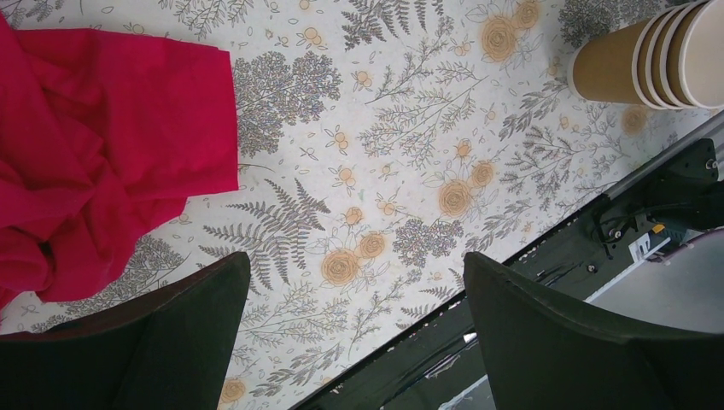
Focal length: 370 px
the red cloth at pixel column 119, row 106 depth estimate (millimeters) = 283
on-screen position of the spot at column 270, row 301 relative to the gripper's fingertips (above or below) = below
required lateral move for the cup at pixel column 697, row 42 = right
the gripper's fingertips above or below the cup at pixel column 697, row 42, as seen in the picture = below
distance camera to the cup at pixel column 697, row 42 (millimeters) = 287
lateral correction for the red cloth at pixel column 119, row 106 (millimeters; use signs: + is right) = -189
